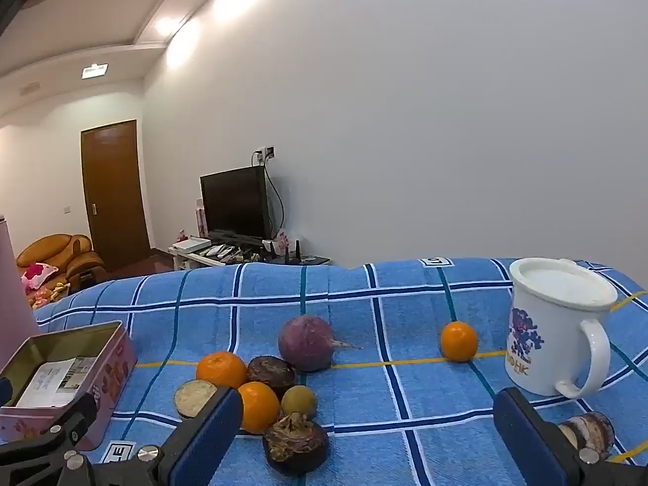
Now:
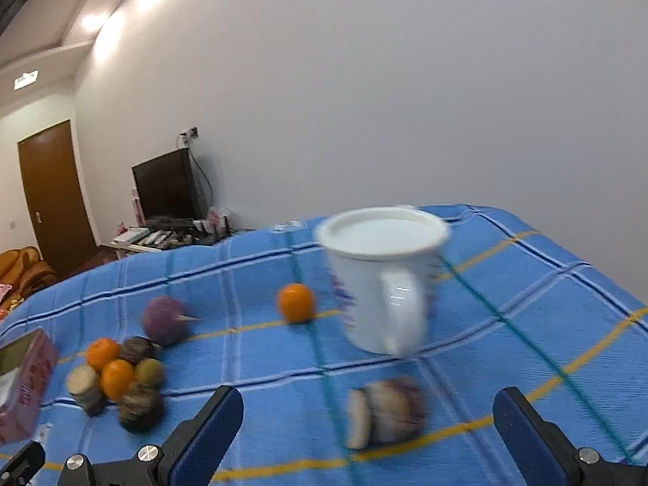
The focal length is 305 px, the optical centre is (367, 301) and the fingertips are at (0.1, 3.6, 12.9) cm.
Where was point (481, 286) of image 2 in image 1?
[615, 338]
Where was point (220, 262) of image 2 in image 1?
[370, 288]
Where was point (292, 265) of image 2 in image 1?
[448, 302]
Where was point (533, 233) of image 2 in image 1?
[643, 293]
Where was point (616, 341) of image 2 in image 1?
out of view
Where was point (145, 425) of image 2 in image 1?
[305, 465]
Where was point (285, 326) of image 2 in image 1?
[446, 364]
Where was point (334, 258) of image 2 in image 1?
[535, 301]
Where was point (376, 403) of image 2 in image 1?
[584, 434]
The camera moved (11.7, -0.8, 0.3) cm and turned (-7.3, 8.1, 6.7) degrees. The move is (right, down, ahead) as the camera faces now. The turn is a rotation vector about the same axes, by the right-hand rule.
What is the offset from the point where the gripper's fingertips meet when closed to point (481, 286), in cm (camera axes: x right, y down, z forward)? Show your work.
Same point in image 1: (615, 338)
Lens distortion: too large to triangulate
Depth ~ 27.5 cm
Right of the camera ~ 10.9 cm
Down from the camera ~ -1.4 cm
From the fingertips = (right, down, depth) - fingertips = (10.9, -1.4, 27.5) - (0.1, 3.6, 12.9) = (10.8, -5.0, 14.6) cm
Is that point where the fingertips would close? no
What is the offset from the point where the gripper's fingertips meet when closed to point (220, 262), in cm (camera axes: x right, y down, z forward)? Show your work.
Same point in image 1: (370, 288)
Lens distortion: too large to triangulate
Depth ~ 30.6 cm
Right of the camera ~ -16.3 cm
Down from the camera ~ -4.3 cm
From the fingertips = (right, down, depth) - fingertips = (-16.3, -4.3, 30.6) - (0.1, 3.6, 12.9) = (-16.4, -7.9, 17.7) cm
Is that point where the fingertips would close? no
